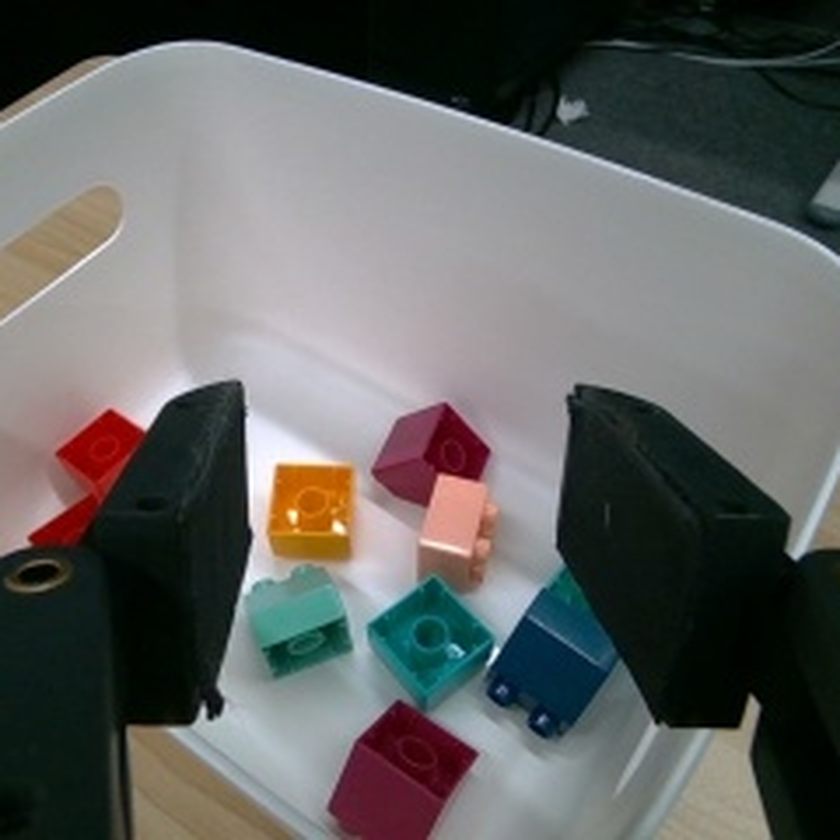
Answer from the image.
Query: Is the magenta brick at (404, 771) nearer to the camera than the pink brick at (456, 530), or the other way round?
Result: the magenta brick
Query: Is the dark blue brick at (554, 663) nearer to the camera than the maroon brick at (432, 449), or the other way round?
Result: the dark blue brick
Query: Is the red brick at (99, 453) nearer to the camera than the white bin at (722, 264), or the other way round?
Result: the white bin
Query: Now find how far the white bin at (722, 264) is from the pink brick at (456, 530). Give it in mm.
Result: 122 mm
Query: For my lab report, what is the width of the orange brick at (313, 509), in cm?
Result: 3.2 cm
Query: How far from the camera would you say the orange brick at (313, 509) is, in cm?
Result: 30.2 cm
